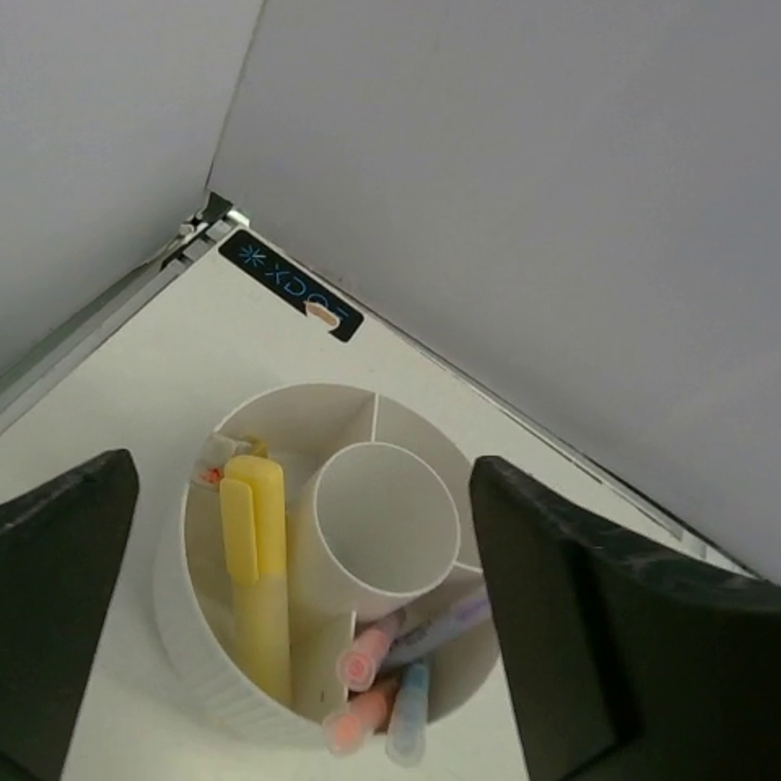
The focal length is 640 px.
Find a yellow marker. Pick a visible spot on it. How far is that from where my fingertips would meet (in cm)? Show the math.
Where the fingertips would meet: at (299, 468), depth ≈ 14.9 cm
Yellow marker: at (254, 480), depth ≈ 22.7 cm
Forward = object depth - fingertip depth = 22.7 - 14.9 = 7.8 cm
Right of the fingertips ≈ -1.9 cm
Down from the fingertips ≈ 1.3 cm
Distance = sqrt(forward^2 + right^2 + down^2) = sqrt(7.8^2 + (-1.9)^2 + 1.3^2) = 8.1 cm
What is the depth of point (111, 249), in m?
0.41
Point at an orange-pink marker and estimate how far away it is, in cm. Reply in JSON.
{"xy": [358, 663], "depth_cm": 20.9}
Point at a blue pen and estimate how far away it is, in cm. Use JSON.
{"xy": [405, 736], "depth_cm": 21.2}
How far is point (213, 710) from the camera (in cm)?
26.5
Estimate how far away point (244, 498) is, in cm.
22.6
